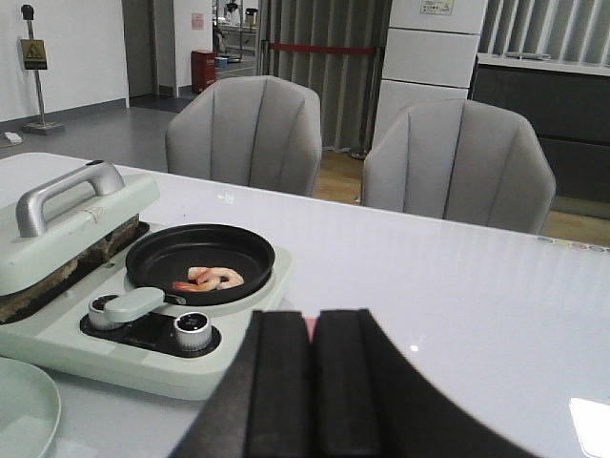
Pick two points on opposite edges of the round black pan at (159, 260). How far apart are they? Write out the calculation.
Real span: about 15.8 cm
Edge pixels: (126, 264), (272, 264)
Span in the image = 272 - 126 = 146 px
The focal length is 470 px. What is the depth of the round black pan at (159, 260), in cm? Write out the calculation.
Distance from the camera = focal length * real span / span in the image = 470 * 15.8 / 146 = 50.9 cm
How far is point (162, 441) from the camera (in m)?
0.394
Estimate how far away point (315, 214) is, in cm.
87.5
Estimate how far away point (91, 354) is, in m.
0.403
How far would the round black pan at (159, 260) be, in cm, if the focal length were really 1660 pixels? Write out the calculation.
Distance from the camera = focal length * real span / span in the image = 1660 * 15.8 / 146 = 179.6 cm
